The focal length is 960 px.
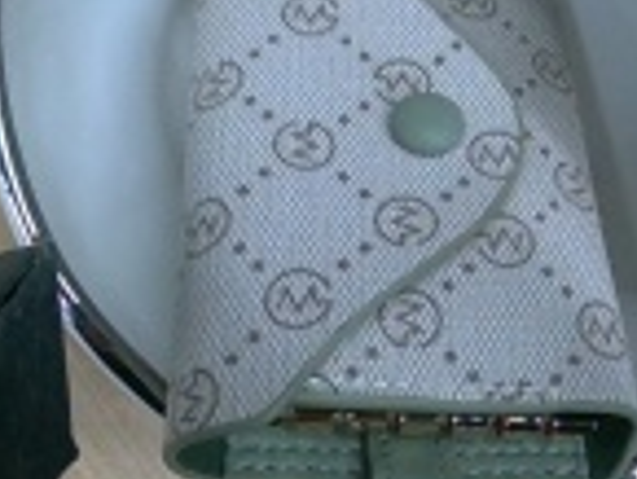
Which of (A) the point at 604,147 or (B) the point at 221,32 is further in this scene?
(A) the point at 604,147

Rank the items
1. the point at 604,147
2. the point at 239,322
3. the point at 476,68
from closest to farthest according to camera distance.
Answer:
the point at 239,322
the point at 476,68
the point at 604,147

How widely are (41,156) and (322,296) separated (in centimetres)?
4.5

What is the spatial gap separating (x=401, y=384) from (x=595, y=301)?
0.100 feet

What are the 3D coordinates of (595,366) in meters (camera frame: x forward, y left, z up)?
(0.124, -0.036, -0.017)

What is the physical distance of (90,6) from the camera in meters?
0.156

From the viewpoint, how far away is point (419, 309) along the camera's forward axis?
12.5 cm

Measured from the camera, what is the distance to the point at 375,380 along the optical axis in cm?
11.9

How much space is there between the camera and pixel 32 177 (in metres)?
0.129

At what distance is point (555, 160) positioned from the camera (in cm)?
14.2

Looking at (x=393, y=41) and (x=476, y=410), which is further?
(x=393, y=41)

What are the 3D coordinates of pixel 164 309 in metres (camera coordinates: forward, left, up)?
(0.140, 0.022, -0.010)

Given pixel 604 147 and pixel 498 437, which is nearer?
pixel 498 437

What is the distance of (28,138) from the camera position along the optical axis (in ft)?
0.426

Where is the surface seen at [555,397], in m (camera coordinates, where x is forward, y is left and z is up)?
(0.122, -0.031, -0.020)

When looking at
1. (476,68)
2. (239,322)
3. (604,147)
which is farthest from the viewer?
(604,147)

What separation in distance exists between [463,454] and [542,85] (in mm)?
60

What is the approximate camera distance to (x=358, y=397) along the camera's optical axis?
11.9 cm

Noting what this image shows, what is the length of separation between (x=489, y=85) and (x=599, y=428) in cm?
5.1

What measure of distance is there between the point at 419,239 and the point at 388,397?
21mm

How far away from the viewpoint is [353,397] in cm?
11.9

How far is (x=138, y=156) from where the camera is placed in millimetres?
153
